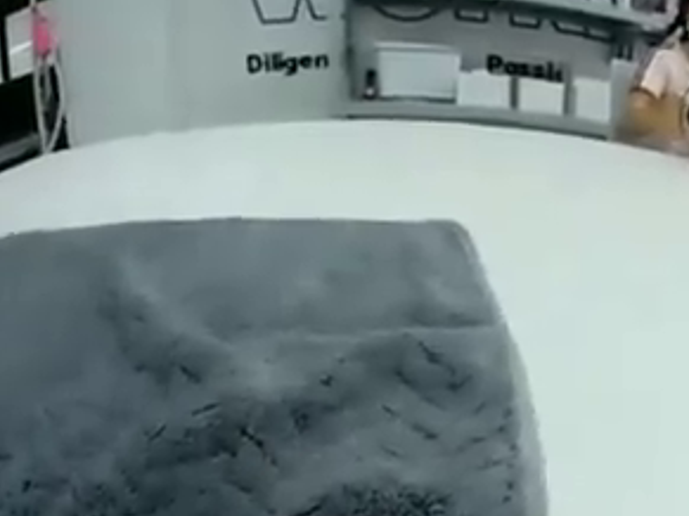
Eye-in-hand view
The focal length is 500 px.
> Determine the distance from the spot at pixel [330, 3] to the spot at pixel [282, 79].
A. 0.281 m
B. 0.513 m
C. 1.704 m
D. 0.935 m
B. 0.513 m
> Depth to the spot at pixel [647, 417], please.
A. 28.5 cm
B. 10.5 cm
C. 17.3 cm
C. 17.3 cm
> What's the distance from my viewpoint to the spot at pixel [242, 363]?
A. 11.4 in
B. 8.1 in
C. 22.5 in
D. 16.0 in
B. 8.1 in
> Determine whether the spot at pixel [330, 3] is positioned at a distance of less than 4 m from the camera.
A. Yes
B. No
A. Yes
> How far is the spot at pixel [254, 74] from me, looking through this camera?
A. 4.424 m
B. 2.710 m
B. 2.710 m
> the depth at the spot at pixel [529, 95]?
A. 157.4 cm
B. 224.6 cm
B. 224.6 cm
